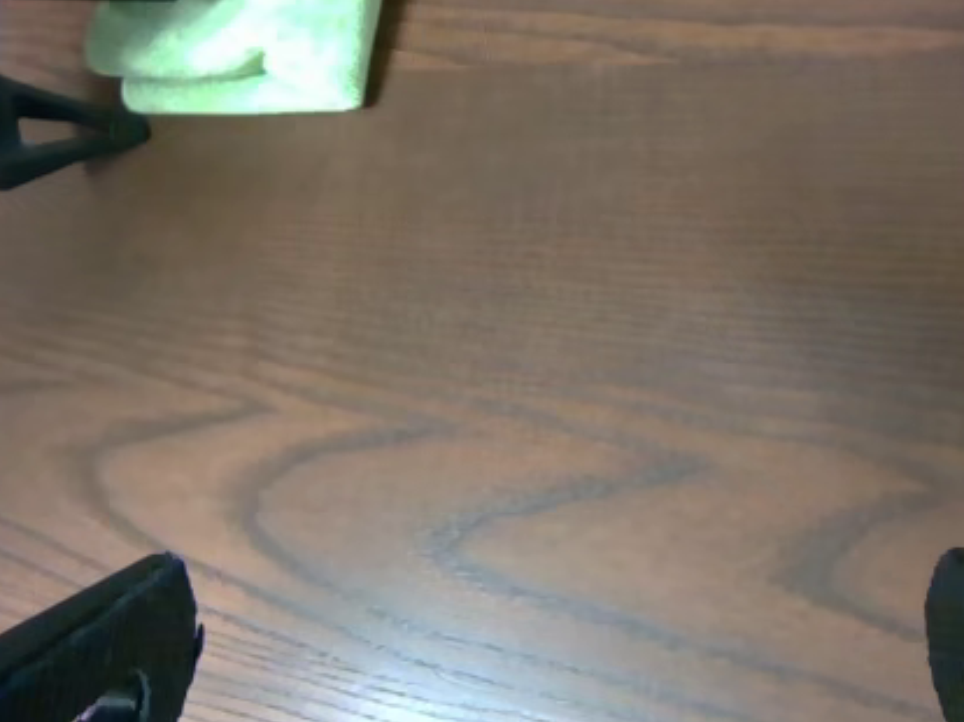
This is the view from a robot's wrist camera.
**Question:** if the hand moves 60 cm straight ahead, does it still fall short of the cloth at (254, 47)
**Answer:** no

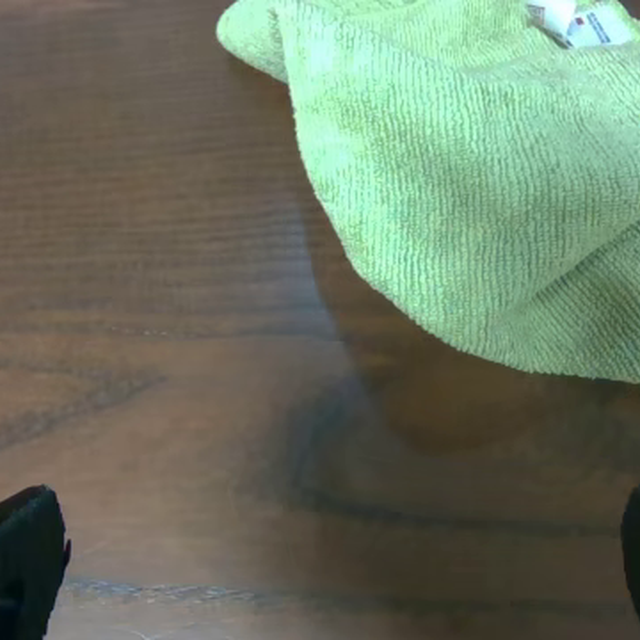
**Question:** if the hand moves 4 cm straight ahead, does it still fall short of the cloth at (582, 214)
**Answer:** yes

